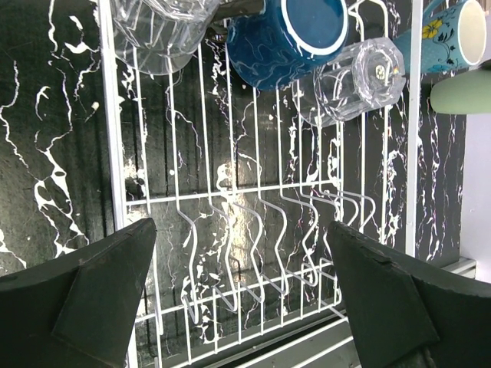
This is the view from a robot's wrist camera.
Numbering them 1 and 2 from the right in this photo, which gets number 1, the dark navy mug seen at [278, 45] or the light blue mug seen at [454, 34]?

the light blue mug

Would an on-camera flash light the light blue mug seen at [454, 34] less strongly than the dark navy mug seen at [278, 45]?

yes

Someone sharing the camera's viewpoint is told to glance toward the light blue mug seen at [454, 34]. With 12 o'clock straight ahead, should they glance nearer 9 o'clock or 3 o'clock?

3 o'clock

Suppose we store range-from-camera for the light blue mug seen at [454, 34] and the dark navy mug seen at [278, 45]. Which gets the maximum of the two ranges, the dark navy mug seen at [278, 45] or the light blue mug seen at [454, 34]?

the light blue mug

